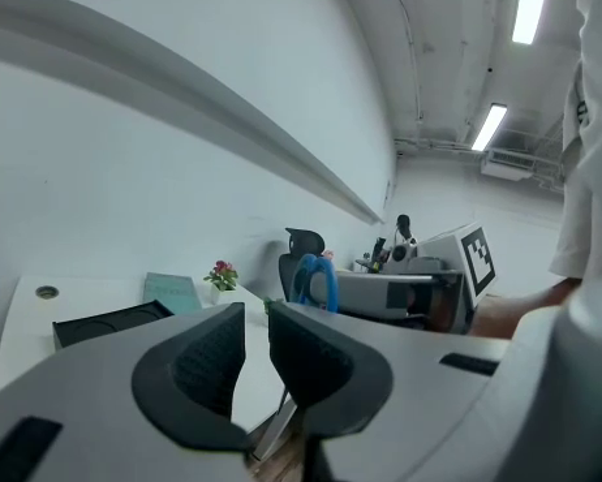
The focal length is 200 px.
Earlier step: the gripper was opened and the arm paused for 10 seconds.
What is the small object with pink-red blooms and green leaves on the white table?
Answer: It is a small potted flower plant.
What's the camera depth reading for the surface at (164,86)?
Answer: 16.3 inches
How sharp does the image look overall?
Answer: Somewhat soft and slightly blurry
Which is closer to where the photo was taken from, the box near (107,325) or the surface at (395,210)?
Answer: the box near (107,325)
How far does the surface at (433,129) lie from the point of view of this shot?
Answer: 116.0 inches
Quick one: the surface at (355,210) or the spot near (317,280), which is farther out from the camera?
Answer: the surface at (355,210)
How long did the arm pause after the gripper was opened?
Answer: 10 seconds
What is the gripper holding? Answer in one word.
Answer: Nothing
